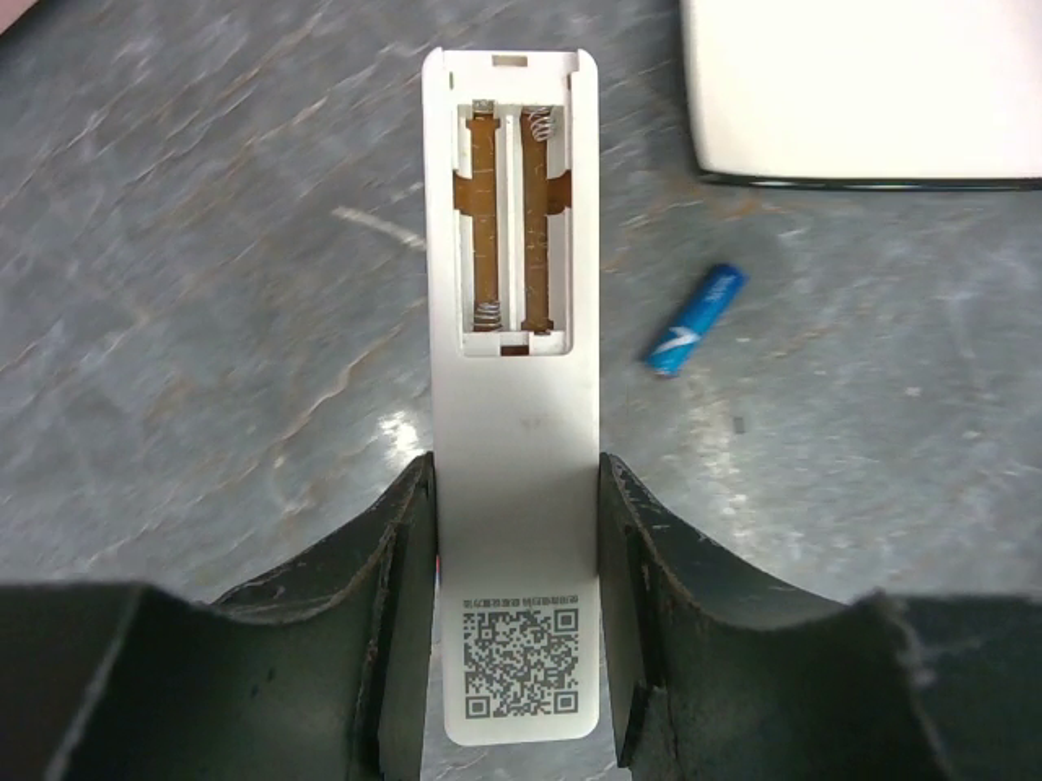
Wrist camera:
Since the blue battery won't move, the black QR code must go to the right in the image to meet it.
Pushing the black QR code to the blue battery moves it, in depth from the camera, farther
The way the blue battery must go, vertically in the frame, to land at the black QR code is down.
